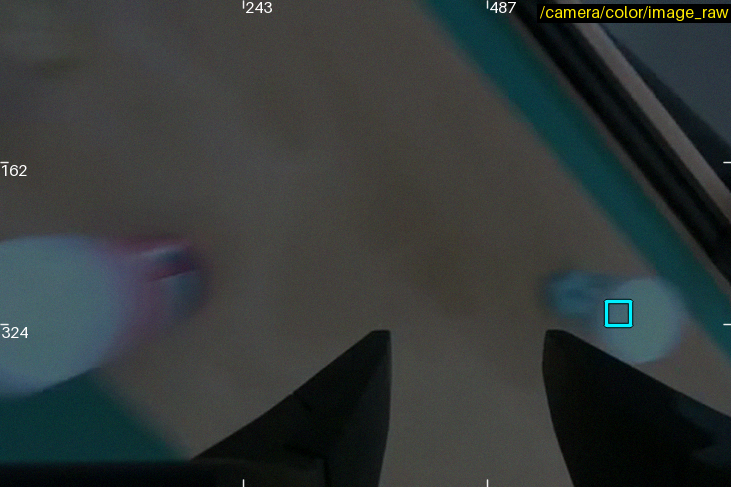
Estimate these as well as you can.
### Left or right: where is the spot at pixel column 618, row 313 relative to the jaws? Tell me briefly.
Right.

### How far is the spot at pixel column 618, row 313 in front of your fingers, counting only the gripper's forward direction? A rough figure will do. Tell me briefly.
5 cm from the fingertips.

